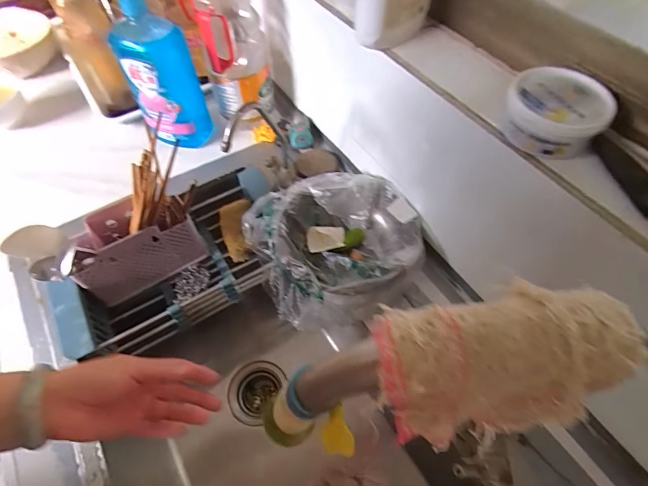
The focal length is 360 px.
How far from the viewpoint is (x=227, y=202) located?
26.91 inches

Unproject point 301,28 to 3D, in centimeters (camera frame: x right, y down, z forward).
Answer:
(-3.7, -35.7, 60.2)

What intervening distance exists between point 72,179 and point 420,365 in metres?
0.75

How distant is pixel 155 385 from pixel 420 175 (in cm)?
45.3

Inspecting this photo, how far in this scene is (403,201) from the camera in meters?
0.56

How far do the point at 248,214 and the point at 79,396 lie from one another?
326 millimetres

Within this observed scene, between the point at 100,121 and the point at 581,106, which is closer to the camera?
the point at 581,106

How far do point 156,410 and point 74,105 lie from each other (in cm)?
70.3

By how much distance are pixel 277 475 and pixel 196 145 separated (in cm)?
65.9

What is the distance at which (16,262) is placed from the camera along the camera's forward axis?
1.872 ft

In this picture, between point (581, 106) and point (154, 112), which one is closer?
point (581, 106)

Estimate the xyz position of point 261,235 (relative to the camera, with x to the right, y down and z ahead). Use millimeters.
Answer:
(-101, -12, 592)

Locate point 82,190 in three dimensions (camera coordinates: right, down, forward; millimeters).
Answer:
(-436, -95, 661)

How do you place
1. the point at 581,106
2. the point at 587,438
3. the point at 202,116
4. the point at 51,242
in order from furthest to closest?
the point at 202,116
the point at 51,242
the point at 587,438
the point at 581,106

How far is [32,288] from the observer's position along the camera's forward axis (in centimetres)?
54.3

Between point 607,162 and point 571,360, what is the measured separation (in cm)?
29.4

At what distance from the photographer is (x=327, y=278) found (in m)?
0.52

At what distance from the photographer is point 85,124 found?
730 mm

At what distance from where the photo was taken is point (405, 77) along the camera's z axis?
436 mm

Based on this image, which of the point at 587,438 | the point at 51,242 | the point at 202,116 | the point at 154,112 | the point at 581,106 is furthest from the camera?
the point at 202,116

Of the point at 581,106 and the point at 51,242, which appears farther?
the point at 51,242

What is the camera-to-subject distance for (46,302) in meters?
0.53

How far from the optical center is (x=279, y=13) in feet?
2.06
